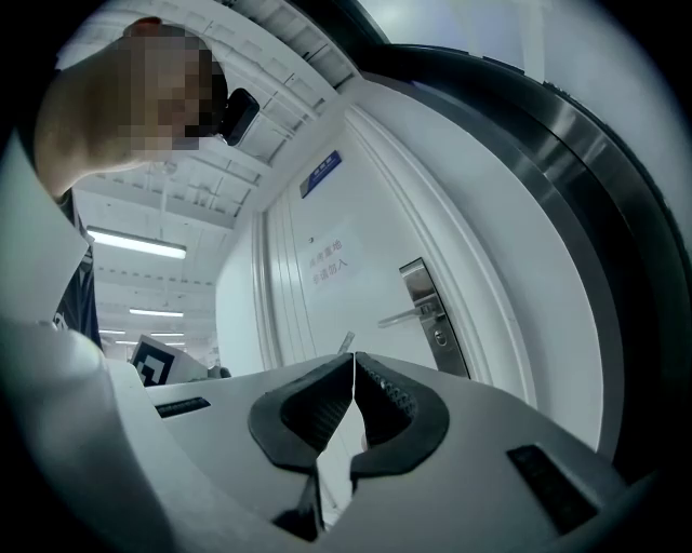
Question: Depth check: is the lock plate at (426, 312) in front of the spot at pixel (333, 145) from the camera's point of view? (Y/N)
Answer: Y

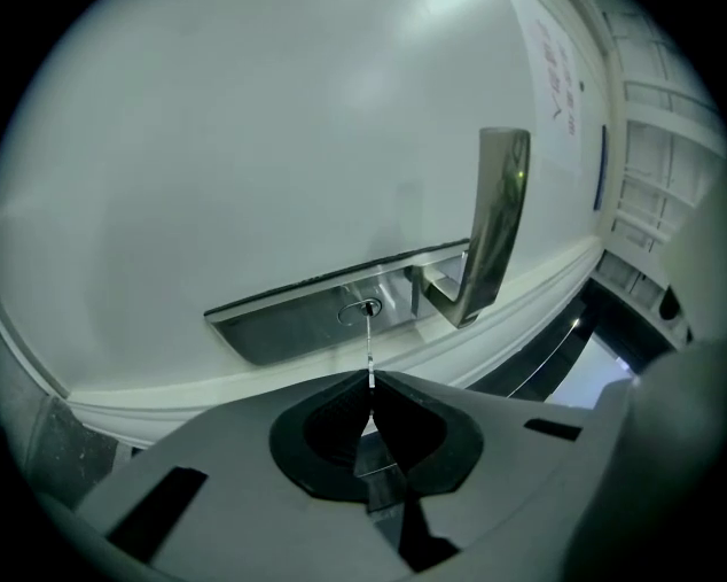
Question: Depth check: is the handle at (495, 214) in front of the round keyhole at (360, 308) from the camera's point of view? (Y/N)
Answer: Y

